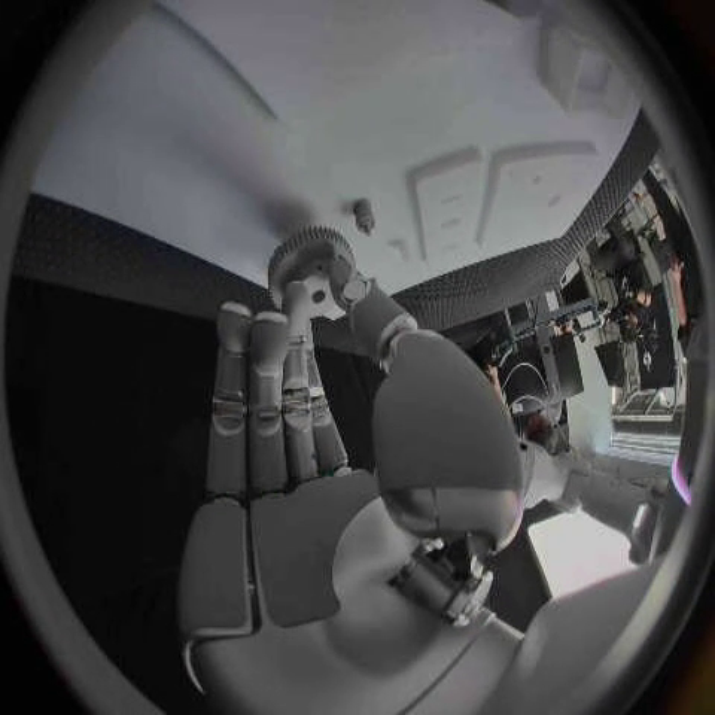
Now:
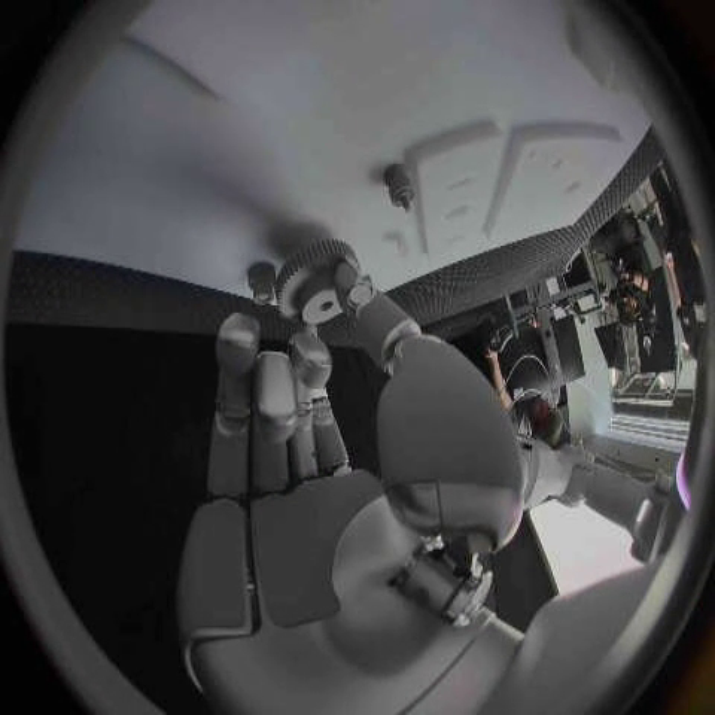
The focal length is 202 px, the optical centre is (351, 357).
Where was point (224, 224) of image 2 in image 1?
[258, 219]
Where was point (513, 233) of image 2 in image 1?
[504, 244]
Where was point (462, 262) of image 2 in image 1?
[459, 272]
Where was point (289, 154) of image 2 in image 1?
[318, 169]
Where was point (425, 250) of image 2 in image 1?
[424, 258]
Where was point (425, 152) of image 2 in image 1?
[422, 173]
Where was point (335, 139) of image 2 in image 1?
[354, 160]
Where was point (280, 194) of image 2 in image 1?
[307, 200]
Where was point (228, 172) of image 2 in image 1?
[269, 176]
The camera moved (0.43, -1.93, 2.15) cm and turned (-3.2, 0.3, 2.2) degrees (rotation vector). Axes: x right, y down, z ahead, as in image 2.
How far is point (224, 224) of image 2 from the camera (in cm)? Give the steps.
In image 1: (258, 219)
Lens distortion: too large to triangulate
Depth by eye: about 9.0 cm
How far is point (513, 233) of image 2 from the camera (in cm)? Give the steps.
In image 1: (504, 244)
Lens distortion: too large to triangulate
Depth by eye: about 16.1 cm
